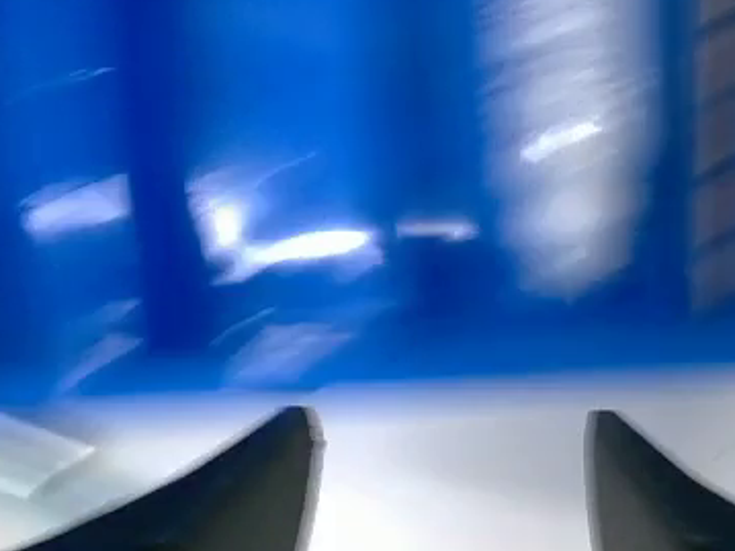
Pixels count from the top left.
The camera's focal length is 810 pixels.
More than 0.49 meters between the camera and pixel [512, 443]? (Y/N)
N
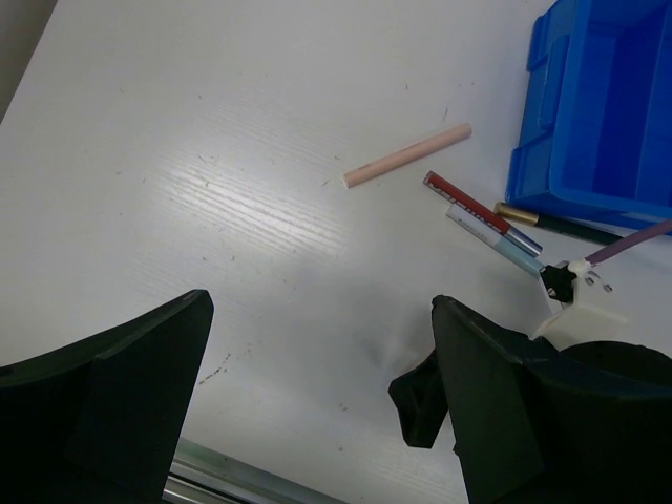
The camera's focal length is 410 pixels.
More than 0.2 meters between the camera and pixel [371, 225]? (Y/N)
Y
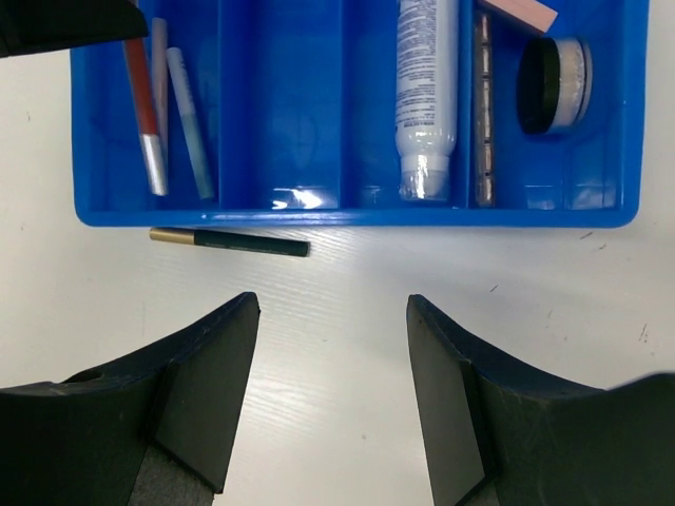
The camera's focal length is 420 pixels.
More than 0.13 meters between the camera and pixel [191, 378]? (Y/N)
N
